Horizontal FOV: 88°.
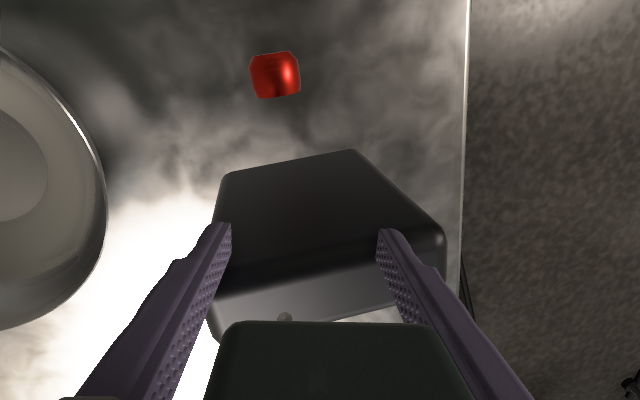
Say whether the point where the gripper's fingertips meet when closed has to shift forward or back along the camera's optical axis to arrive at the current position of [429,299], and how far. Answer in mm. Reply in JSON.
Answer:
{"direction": "back", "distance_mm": 56}

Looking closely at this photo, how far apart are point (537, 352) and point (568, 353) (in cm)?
26.0

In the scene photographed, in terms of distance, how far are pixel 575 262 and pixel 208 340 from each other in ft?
6.925

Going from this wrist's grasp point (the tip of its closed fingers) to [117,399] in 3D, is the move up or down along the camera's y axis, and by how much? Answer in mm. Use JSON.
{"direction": "down", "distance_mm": 20}

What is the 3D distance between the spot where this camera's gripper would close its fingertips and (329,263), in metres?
0.018

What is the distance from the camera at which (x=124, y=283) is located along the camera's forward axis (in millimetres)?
451

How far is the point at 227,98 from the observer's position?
0.382 meters

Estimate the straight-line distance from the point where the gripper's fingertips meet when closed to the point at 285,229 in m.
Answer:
0.035

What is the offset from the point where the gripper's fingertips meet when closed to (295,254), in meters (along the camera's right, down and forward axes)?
(-0.006, 0.008, 0.008)

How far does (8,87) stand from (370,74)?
0.372 metres

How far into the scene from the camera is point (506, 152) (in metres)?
1.509

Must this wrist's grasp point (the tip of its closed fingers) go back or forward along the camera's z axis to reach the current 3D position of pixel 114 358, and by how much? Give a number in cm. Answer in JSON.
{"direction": "back", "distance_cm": 8.8}

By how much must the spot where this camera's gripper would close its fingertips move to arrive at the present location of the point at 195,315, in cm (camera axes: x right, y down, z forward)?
(-3.3, 1.7, -6.0)

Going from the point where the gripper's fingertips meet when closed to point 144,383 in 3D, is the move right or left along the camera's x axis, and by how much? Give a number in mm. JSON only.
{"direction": "left", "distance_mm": 31}

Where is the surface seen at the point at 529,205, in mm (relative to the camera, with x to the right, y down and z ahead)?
(1035, 27, 1656)

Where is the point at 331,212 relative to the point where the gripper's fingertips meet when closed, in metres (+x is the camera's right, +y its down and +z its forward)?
(0.015, -0.012, 0.044)

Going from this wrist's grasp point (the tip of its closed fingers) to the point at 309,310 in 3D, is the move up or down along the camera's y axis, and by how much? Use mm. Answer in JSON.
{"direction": "down", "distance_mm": 39}

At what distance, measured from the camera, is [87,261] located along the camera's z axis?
0.355 metres

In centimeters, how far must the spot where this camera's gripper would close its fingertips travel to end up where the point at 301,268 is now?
1.5

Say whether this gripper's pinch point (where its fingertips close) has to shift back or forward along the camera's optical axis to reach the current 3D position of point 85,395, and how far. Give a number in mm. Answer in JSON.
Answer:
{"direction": "back", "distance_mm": 98}
